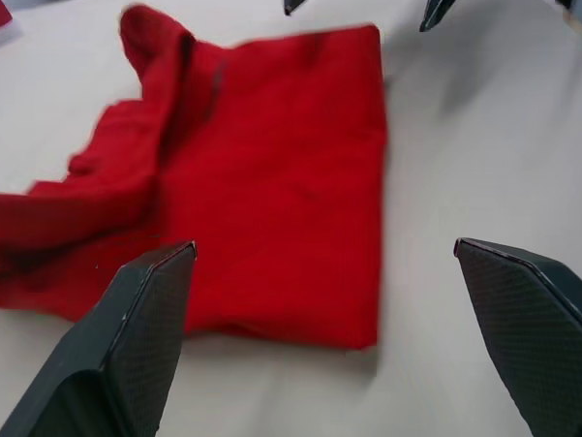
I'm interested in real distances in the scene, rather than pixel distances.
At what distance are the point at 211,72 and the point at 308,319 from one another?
21.7 cm

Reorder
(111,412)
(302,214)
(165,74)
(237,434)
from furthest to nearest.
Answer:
1. (165,74)
2. (302,214)
3. (237,434)
4. (111,412)

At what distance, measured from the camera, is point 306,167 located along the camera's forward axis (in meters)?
0.20

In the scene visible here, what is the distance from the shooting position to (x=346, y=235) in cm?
16.6

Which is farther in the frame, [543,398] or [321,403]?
[321,403]

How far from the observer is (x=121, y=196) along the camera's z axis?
7.66 inches

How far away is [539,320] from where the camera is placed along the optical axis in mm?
68

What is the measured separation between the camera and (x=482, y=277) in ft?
0.29

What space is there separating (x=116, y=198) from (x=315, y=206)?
0.10 m

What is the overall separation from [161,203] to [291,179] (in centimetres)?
7.2

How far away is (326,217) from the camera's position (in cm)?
17.7

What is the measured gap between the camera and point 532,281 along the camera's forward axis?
6.9 centimetres

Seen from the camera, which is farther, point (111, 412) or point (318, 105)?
point (318, 105)

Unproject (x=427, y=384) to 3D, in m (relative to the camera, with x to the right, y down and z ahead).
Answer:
(0.043, 0.052, 0.119)

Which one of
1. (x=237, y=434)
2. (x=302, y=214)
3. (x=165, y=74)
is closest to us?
(x=237, y=434)

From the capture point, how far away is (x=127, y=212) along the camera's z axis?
197 millimetres

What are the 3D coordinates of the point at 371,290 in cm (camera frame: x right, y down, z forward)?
(3.0, 2.7, 14.5)

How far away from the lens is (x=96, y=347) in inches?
2.21

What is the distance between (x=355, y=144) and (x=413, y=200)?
0.05 metres

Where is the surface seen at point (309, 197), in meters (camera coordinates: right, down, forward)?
(0.009, -0.010, 0.187)

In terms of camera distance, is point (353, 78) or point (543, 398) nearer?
point (543, 398)

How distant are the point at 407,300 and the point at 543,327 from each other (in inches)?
2.90

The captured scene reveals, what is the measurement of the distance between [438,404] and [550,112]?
168 mm
